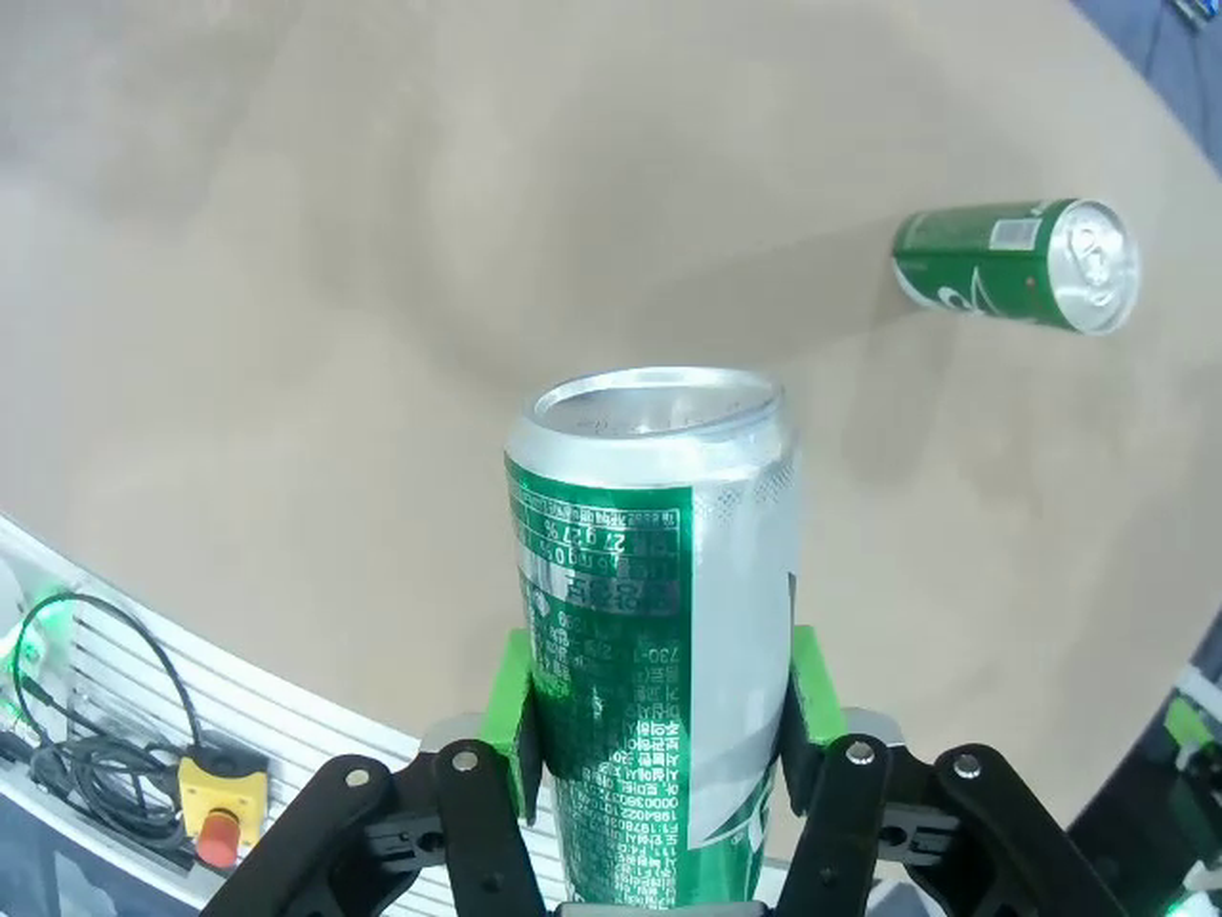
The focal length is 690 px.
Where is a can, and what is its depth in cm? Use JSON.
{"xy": [652, 476], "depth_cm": 9.6}
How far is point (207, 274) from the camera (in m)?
0.302
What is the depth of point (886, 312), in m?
0.337
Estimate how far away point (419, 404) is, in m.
0.330
